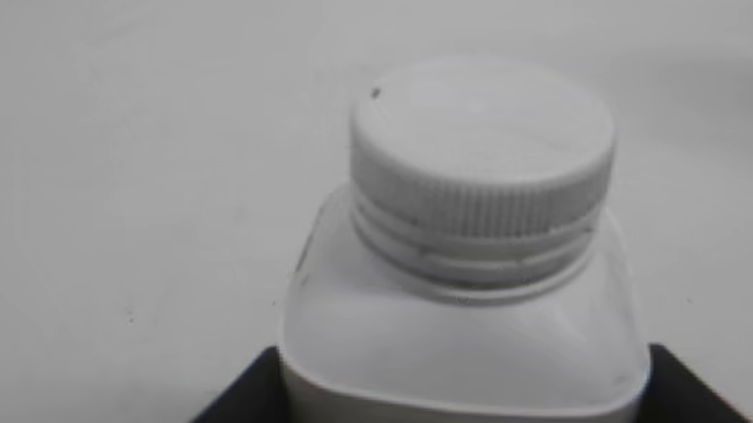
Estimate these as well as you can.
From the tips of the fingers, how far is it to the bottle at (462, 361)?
About 2.5 cm.

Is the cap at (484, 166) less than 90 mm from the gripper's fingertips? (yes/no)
Yes.

